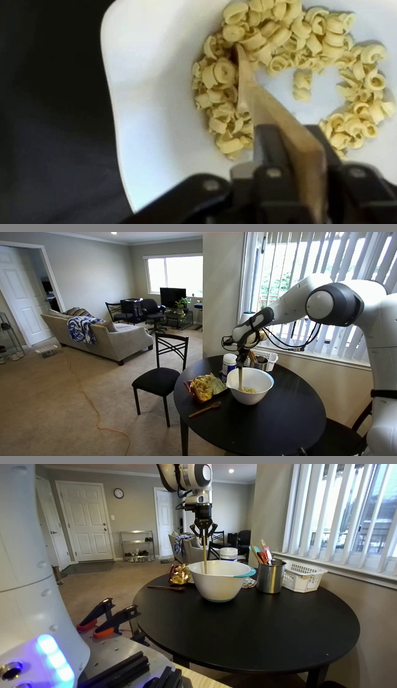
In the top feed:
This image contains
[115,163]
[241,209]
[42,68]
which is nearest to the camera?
[241,209]

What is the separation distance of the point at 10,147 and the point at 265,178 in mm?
380

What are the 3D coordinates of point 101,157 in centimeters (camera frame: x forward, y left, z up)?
(45.1, 9.8, -4.6)

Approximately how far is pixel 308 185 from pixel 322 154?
0.036 feet

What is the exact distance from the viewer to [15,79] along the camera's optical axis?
426mm

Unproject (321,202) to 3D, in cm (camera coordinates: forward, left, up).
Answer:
(13.7, -3.8, -2.8)

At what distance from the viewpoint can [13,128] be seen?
17.32 inches

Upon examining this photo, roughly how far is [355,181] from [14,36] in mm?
370

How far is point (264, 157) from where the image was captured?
145mm

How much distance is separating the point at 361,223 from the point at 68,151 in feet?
1.254

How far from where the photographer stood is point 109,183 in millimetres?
460

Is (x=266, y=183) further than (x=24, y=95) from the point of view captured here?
No

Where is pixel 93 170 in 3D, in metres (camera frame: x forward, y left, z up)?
(0.456, 0.106, -0.059)

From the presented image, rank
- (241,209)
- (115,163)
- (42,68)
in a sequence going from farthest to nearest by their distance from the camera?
(115,163) > (42,68) > (241,209)

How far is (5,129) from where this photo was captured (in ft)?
1.443

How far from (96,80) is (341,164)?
330 millimetres

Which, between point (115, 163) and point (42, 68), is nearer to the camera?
point (42, 68)

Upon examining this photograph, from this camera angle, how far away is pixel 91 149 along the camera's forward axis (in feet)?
1.473

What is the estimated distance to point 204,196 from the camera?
11.5 centimetres

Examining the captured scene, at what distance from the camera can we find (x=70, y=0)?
40.6cm

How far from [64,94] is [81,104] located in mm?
18

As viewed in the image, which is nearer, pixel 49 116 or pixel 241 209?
pixel 241 209

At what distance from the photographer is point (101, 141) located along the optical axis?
0.447 m
